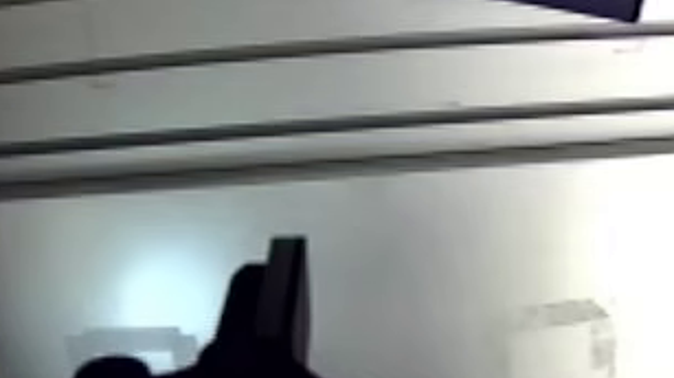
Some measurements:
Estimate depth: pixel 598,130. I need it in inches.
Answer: ~21 inches.
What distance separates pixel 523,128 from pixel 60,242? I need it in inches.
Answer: ~12 inches.
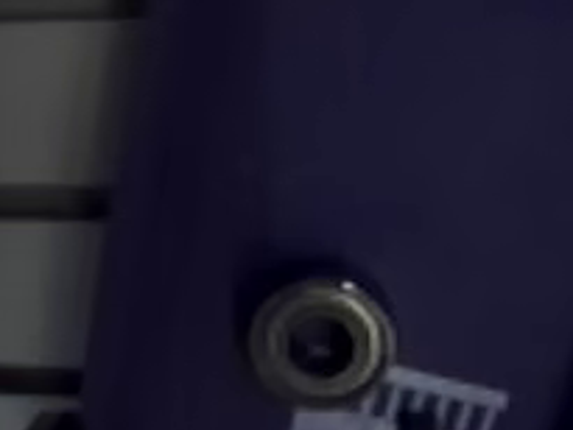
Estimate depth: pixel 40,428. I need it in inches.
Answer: ~6 inches.
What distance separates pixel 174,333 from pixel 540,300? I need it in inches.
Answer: ~4 inches.
